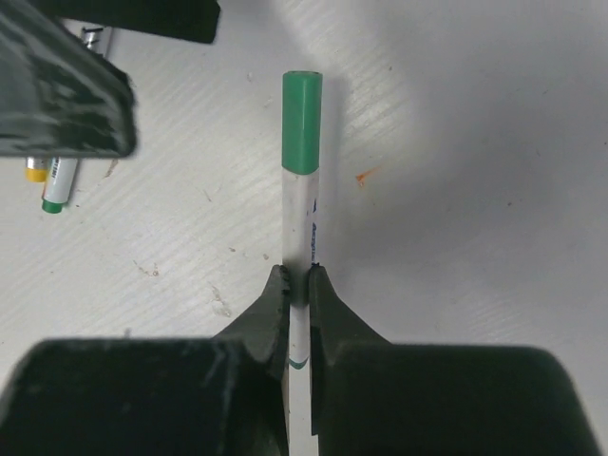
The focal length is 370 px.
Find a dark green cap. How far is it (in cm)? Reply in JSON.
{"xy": [302, 85], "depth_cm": 10.9}
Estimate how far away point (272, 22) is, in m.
0.137
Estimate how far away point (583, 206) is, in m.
0.129
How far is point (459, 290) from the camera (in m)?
0.150
